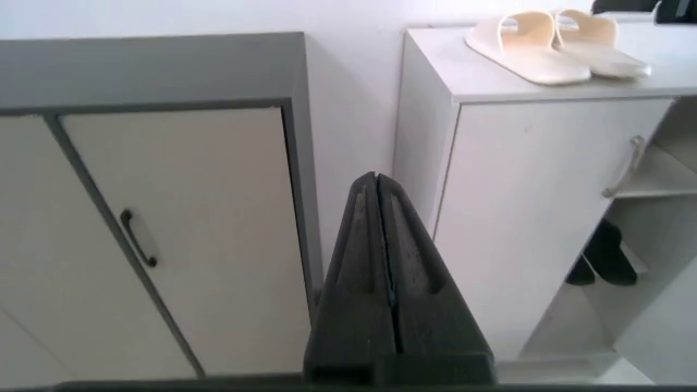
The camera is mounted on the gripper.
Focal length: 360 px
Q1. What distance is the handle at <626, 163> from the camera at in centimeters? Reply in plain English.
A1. The photo places the handle at <626, 163> at a depth of 43.6 cm.

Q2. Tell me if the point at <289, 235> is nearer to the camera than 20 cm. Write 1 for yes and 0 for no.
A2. 0

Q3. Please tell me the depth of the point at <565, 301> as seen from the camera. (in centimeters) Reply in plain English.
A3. Seen from the camera, the point at <565, 301> lies at a depth of 87.2 cm.

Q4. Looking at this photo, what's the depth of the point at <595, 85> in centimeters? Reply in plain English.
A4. The photo places the point at <595, 85> at a depth of 37.5 cm.

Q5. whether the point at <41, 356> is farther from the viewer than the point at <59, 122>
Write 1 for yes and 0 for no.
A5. 1

